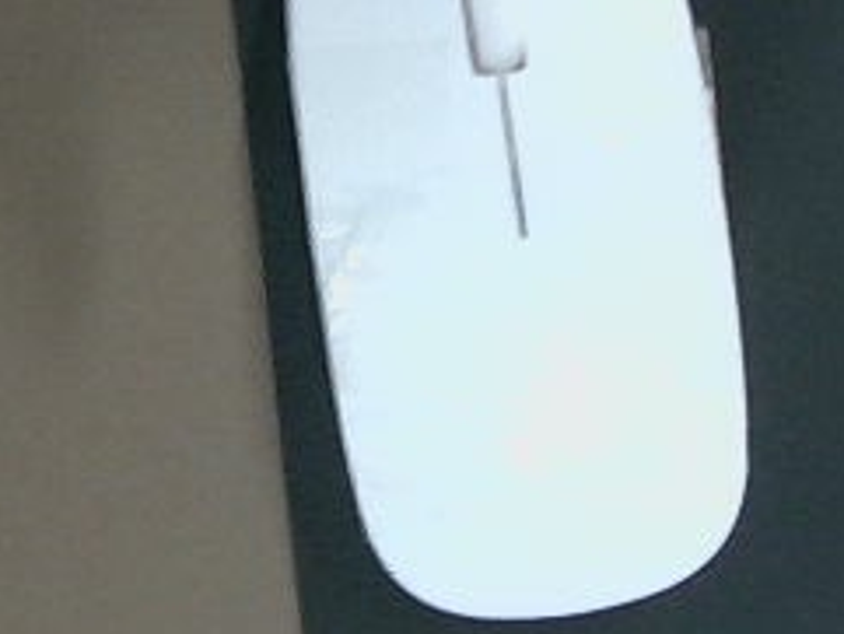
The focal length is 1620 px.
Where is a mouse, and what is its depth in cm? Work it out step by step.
Location: (502, 92)
Edge pixels: (314, 254), (724, 203)
Size in pixels = sqrt((724 - 314)^2 + (254 - 203)^2) = 413 px
True size ≈ 6.0 cm
Distance = focal length * true size / size in pixels = 1620 * 6.0 / 413 = 23.5 cm
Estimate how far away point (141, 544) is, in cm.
24.1
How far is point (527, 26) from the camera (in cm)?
23.3
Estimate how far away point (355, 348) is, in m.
0.234
